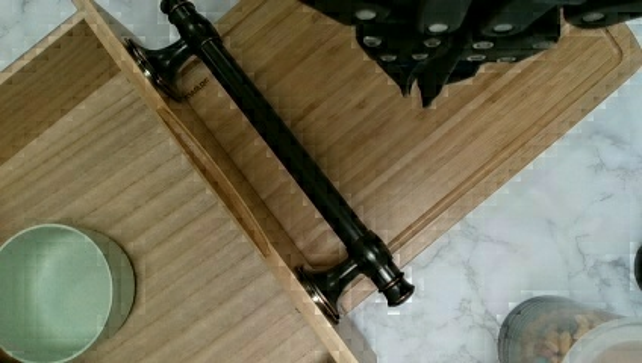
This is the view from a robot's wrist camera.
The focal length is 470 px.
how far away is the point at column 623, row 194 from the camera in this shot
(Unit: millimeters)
426
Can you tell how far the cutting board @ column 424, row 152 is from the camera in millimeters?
433
